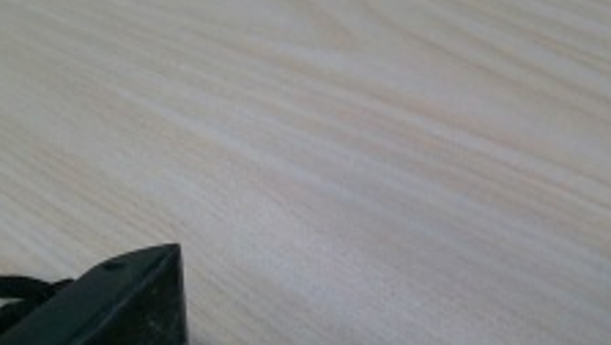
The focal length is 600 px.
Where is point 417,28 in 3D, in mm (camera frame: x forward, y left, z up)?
(183, -35, 44)

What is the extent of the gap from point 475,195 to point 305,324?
5.1 cm

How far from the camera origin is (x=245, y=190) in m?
0.15

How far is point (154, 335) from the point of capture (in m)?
0.08

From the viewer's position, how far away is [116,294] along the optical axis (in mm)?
76

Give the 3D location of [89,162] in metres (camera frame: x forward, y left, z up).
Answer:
(0.167, 0.056, 0.002)

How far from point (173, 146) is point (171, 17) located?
5.5 centimetres

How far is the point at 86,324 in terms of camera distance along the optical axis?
69mm

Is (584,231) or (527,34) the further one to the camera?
(527,34)

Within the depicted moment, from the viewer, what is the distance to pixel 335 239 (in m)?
0.14

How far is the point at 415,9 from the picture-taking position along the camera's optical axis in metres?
0.19

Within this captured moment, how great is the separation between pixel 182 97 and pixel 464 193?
0.279 feet

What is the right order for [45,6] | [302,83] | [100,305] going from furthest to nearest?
[45,6] → [302,83] → [100,305]

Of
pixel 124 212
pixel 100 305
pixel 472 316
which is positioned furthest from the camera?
pixel 124 212

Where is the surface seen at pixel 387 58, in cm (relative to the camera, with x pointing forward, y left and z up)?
(17.6, -2.5, 3.3)

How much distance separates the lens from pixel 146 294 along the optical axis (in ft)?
0.26

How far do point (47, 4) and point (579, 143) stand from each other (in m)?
0.17

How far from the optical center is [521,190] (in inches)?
5.53

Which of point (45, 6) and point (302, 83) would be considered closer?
point (302, 83)

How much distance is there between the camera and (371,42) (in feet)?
0.60

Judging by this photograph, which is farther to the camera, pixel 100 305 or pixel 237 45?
pixel 237 45

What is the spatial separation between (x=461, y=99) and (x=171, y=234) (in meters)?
0.08

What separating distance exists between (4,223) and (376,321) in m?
0.10
